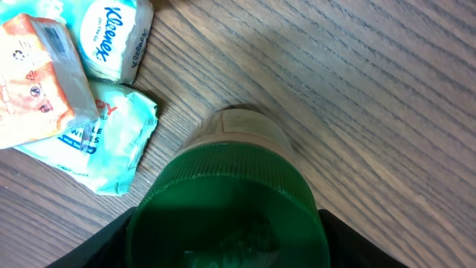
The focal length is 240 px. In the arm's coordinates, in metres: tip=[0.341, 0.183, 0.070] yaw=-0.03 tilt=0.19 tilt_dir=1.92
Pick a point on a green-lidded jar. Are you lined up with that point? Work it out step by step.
Green-lidded jar: at (225, 215)
Spot straight below the gripper: (235, 221)
Offset right in the image ≈ -0.001 m
Offset up in the image ≈ 0.015 m
Image right, in the arm's axes = (cos(yaw), sin(yaw)) = (cos(-0.03), sin(-0.03)) = (1.000, -0.030)
Image up, in the arm's axes = (-sin(yaw), cos(yaw)) = (0.030, 1.000)
Move = offset right · image right + offset up · image up = -0.001 · (1.000, -0.030) + 0.015 · (0.030, 1.000) = (-0.001, 0.015) m
Goal = tip + move = (0.341, 0.183) + (-0.001, 0.015) = (0.340, 0.198) m
Distance to move = √((-0.001)² + 0.015²) = 0.015 m
Lined up (within 0.02 m)? 0.015 < 0.02, so yes
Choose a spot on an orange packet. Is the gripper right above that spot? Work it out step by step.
Orange packet: at (47, 100)
Spot straight below the gripper: (235, 221)
Offset right in the image ≈ -0.088 m
Offset up in the image ≈ 0.044 m
Image right, in the arm's axes = (cos(yaw), sin(yaw)) = (cos(-0.03), sin(-0.03)) = (1.000, -0.030)
Image up, in the arm's axes = (-sin(yaw), cos(yaw)) = (0.030, 1.000)
Move = offset right · image right + offset up · image up = -0.088 · (1.000, -0.030) + 0.044 · (0.030, 1.000) = (-0.087, 0.047) m
Goal = tip + move = (0.341, 0.183) + (-0.087, 0.047) = (0.254, 0.230) m
Distance to move = √((-0.087)² + 0.047²) = 0.099 m
Lined up (within 0.02 m)? 0.099 ≥ 0.02, so no
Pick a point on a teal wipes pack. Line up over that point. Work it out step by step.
Teal wipes pack: at (97, 152)
Spot straight below the gripper: (235, 221)
Offset right in the image ≈ -0.089 m
Offset up in the image ≈ 0.009 m
Image right, in the arm's axes = (cos(yaw), sin(yaw)) = (cos(-0.03), sin(-0.03)) = (1.000, -0.030)
Image up, in the arm's axes = (-sin(yaw), cos(yaw)) = (0.030, 1.000)
Move = offset right · image right + offset up · image up = -0.089 · (1.000, -0.030) + 0.009 · (0.030, 1.000) = (-0.089, 0.012) m
Goal = tip + move = (0.341, 0.183) + (-0.089, 0.012) = (0.252, 0.195) m
Distance to move = √((-0.089)² + 0.012²) = 0.090 m
Lined up before moving (within 0.02 m)? 0.090 ≥ 0.02, so no
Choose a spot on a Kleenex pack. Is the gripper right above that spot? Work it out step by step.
Kleenex pack: at (108, 23)
Spot straight below the gripper: (235, 221)
Offset right in the image ≈ -0.072 m
Offset up in the image ≈ 0.082 m
Image right, in the arm's axes = (cos(yaw), sin(yaw)) = (cos(-0.03), sin(-0.03)) = (1.000, -0.030)
Image up, in the arm's axes = (-sin(yaw), cos(yaw)) = (0.030, 1.000)
Move = offset right · image right + offset up · image up = -0.072 · (1.000, -0.030) + 0.082 · (0.030, 1.000) = (-0.070, 0.084) m
Goal = tip + move = (0.341, 0.183) + (-0.070, 0.084) = (0.271, 0.267) m
Distance to move = √((-0.070)² + 0.084²) = 0.109 m
Lined up (within 0.02 m)? 0.109 ≥ 0.02, so no
